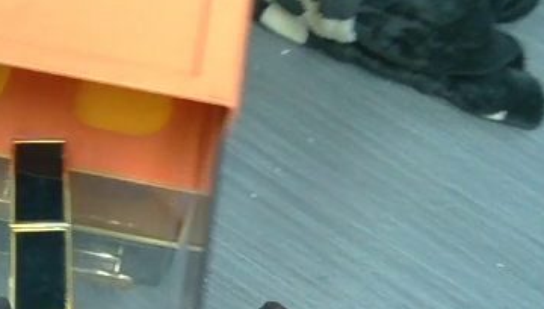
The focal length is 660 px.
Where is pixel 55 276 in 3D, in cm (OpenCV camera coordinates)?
(-7.8, 4.3, 22.4)

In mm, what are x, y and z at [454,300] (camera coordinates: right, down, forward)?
(119, 98, 459)

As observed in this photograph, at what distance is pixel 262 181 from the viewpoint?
0.464 metres

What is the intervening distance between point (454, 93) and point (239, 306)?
227mm

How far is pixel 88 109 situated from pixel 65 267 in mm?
86

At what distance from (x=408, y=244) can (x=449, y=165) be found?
0.073 m

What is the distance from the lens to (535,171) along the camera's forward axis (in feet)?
1.717

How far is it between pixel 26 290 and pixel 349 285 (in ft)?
0.875

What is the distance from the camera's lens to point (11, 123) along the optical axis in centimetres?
27.6

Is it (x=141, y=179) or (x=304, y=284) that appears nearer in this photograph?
(x=141, y=179)

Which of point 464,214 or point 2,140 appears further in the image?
point 464,214

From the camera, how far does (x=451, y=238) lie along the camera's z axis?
1.575ft

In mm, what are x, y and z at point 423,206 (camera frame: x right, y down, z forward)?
(103, 38, 487)

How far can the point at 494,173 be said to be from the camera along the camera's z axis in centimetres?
51.4

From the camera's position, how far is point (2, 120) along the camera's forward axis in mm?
276

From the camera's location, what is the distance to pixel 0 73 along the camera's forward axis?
0.931ft

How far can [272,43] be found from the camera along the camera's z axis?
0.520 metres

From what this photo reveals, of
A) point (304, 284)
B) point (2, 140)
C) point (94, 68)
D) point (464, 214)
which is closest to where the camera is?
point (94, 68)

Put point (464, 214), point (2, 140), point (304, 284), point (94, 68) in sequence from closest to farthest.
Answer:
point (94, 68)
point (2, 140)
point (304, 284)
point (464, 214)

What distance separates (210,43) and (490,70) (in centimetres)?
32.2

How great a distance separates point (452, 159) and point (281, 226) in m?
0.142

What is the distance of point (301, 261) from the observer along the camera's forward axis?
1.457 ft
